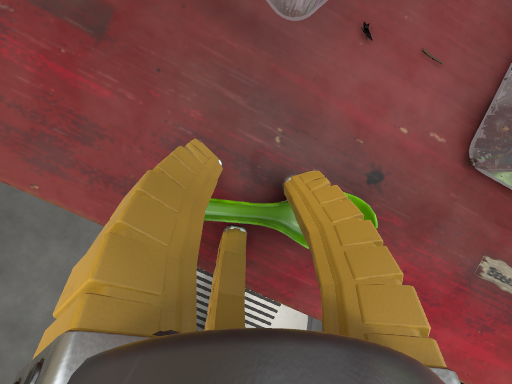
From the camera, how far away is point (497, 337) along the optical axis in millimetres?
190

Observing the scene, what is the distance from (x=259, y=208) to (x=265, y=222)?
0.010 meters

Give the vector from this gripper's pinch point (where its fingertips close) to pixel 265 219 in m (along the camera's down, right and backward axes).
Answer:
(0.015, 0.012, -0.021)

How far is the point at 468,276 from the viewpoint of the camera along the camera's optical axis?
185 millimetres

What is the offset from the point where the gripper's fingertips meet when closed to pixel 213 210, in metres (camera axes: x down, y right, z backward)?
(0.007, -0.021, -0.006)

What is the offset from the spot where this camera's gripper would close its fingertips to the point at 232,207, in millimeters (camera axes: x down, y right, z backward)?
(6, -9, -10)

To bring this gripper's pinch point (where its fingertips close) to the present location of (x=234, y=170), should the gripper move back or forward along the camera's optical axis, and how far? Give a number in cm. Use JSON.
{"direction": "forward", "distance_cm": 2.9}

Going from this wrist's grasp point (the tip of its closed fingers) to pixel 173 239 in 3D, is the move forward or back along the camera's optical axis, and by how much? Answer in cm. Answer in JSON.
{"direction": "back", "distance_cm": 7.4}

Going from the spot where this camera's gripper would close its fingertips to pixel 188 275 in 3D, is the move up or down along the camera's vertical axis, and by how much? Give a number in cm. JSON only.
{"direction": "down", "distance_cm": 1.8}

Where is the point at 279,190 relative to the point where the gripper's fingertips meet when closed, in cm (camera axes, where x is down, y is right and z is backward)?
(-0.5, 2.3, -3.2)

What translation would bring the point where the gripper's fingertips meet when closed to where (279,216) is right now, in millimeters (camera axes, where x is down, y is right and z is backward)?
(14, 23, -29)

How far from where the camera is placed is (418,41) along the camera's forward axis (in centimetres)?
17.0

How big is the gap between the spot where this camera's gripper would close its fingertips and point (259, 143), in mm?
50

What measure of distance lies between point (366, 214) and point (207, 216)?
114 mm

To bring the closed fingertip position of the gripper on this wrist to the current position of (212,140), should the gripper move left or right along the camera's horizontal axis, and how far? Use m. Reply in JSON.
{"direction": "left", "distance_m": 0.025}

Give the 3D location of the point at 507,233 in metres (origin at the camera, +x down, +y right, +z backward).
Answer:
(0.034, 0.206, -0.185)

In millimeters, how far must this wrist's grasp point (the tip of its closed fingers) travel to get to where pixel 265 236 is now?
46

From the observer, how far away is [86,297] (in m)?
0.038

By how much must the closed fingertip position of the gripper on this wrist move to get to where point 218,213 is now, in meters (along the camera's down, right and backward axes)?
(0.009, -0.018, -0.007)
